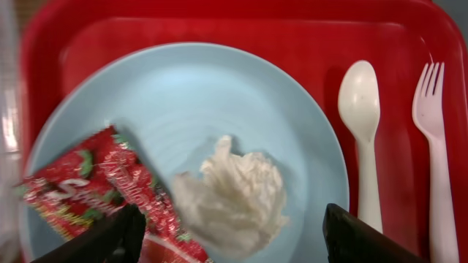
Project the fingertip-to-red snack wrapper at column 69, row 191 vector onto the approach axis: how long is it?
Approx. 28 mm.
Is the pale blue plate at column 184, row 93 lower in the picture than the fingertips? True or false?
False.
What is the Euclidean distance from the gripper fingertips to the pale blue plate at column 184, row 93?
Approx. 88 mm.
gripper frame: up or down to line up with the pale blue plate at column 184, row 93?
Up.
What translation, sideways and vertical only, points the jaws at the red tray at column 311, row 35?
Right: 57 mm, then up: 60 mm.
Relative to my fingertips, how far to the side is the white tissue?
Left: 2 mm.
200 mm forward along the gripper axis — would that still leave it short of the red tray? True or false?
False.
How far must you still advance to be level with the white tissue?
Approx. 46 mm.
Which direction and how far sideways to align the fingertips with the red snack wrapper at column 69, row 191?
Left: 88 mm.
